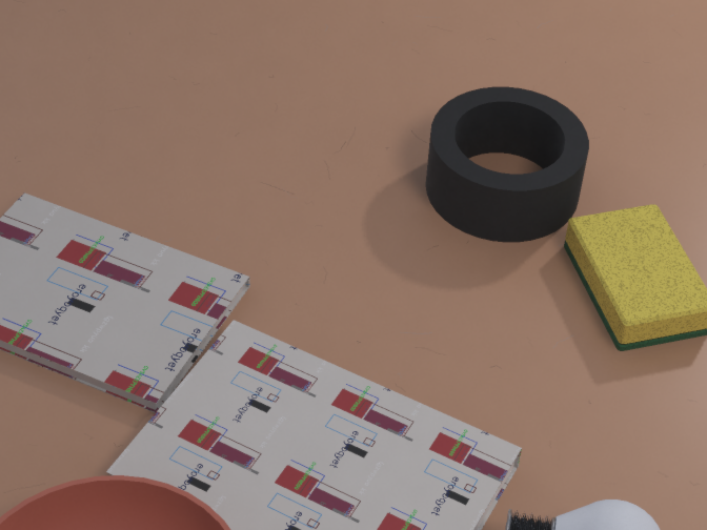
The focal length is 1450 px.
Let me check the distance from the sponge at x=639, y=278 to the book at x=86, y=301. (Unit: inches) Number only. 13.9
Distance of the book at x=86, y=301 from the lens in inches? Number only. 36.3
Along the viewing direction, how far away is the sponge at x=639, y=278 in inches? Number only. 36.6
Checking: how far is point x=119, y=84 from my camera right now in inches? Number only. 42.9
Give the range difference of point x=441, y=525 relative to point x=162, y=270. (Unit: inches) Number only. -5.5
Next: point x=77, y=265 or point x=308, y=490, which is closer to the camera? point x=308, y=490
